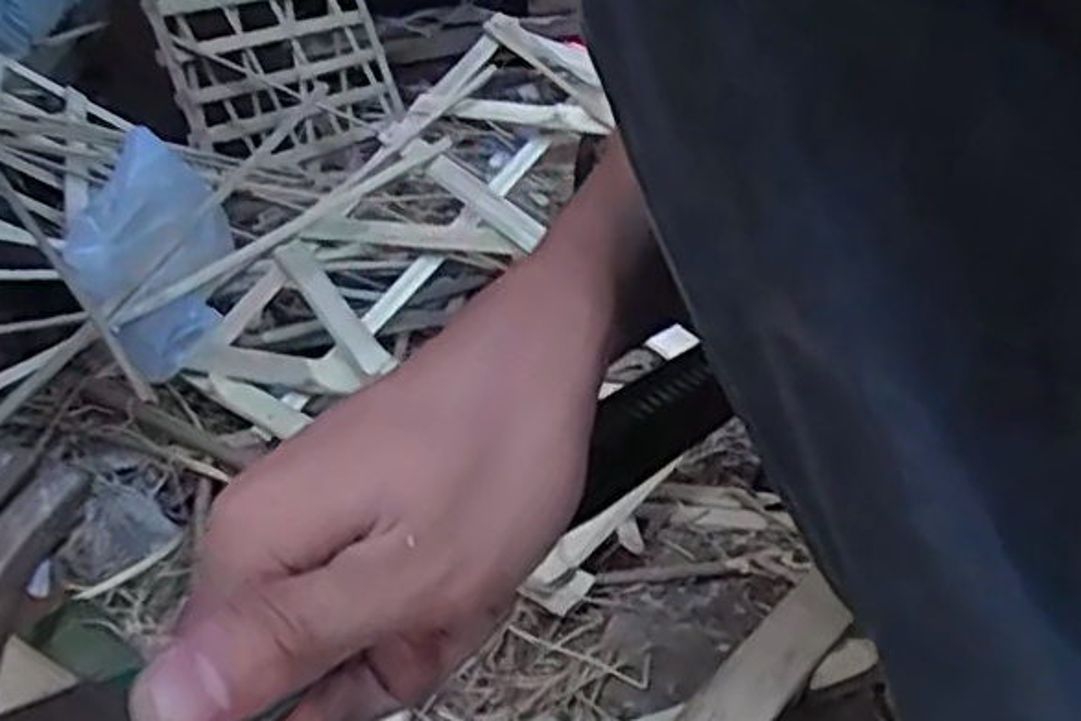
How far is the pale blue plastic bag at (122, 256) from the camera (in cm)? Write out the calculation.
Opposite edges: (135, 128), (163, 382)
Real size ≈ 22.3 cm
Size in the image = √((163 - 135)² + (382 - 128)²) = 256 px
Focal length ≈ 1050 px
Distance = focal length · real size / size in the image = 1050 · 22.3 / 256 = 91.5 cm
